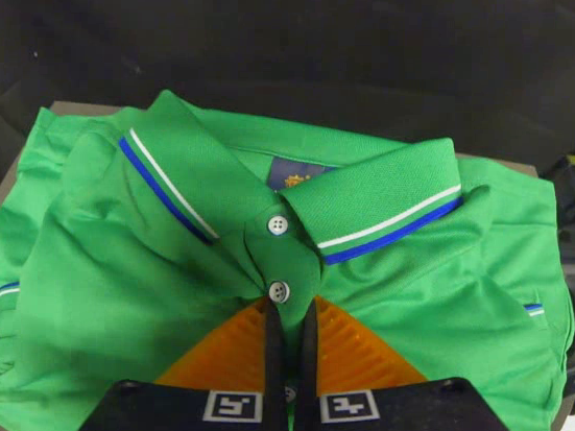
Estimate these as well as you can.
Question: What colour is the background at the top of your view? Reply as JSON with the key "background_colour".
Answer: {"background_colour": "black"}

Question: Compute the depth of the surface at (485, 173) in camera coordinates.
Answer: 0.211 meters

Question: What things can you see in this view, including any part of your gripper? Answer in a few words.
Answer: A green polo shirt and your gripper's orange-and-black fingers

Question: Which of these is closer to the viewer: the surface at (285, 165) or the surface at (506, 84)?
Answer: The surface at (285, 165)

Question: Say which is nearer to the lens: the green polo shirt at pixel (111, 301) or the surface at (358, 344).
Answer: The surface at (358, 344)

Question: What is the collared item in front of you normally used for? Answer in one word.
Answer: Wearing

